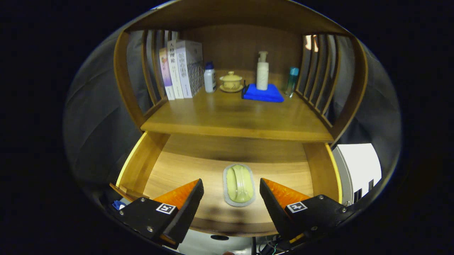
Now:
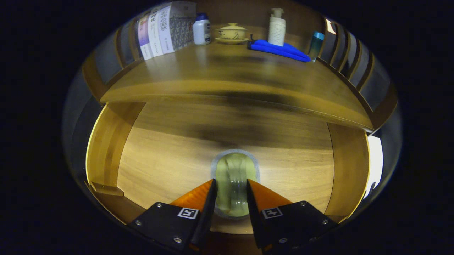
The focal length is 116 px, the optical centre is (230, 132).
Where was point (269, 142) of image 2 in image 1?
[257, 159]
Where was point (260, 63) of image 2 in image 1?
[248, 112]
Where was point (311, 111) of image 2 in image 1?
[273, 138]
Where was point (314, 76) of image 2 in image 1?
[283, 114]
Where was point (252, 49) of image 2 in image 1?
[244, 98]
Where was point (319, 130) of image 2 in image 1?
[295, 149]
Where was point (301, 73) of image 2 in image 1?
[273, 114]
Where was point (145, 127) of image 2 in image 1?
[172, 151]
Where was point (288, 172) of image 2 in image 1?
[272, 177]
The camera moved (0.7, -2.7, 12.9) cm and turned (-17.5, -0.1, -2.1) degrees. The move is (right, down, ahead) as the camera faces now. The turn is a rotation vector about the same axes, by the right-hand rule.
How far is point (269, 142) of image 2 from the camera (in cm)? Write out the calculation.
In image 1: (257, 159)
Lens distortion: too large to triangulate
Depth by eye ≈ 20.2 cm
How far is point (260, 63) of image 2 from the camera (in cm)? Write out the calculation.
In image 1: (248, 112)
Lens distortion: too large to triangulate
Depth by eye ≈ 14.1 cm
